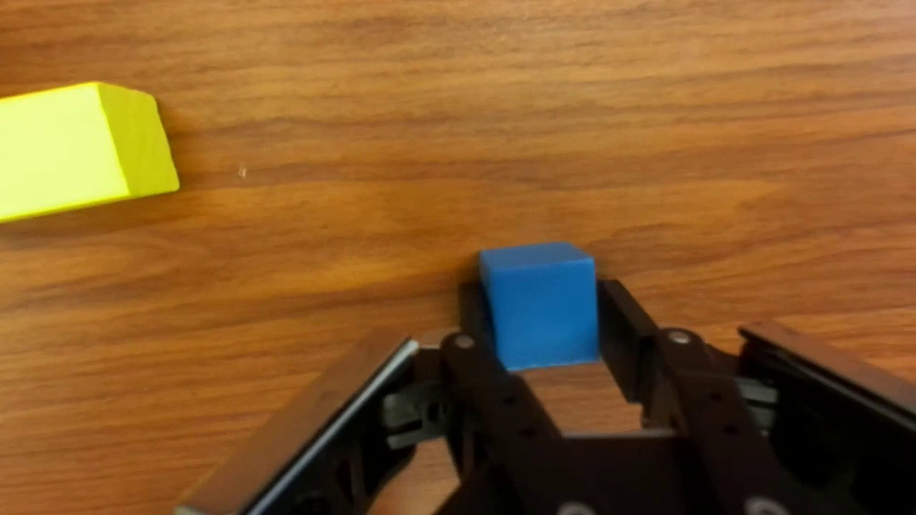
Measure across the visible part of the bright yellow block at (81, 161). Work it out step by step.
True span ≈ 2.9 cm
Endpoints: (68, 86), (90, 205)
Apparent span = √((90 − 68)² + (205 − 86)²) = 121 px
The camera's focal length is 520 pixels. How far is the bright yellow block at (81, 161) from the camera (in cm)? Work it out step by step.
Distance = focal length × true span / apparent span = 520 × 2.9 / 121 = 12.5 cm
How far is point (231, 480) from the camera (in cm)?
7.8
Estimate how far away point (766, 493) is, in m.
0.069
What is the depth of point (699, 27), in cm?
15.5
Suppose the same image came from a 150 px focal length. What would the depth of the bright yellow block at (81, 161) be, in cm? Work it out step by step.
Distance = focal length × true span / apparent span = 150 × 2.9 / 121 = 3.6 cm
